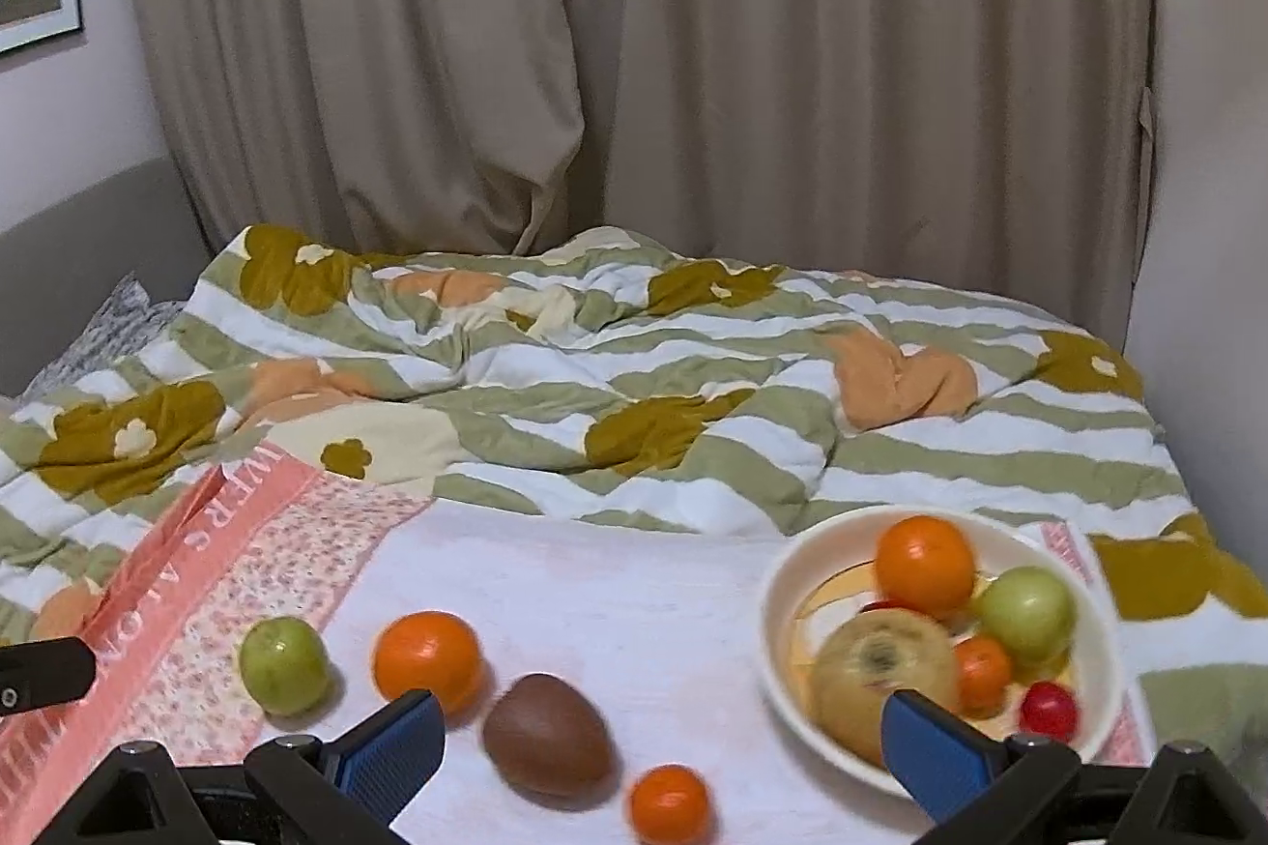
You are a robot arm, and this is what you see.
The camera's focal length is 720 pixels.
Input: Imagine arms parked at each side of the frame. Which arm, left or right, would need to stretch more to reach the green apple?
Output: right
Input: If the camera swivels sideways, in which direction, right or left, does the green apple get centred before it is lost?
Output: left
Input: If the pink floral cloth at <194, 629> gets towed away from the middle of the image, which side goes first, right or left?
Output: left
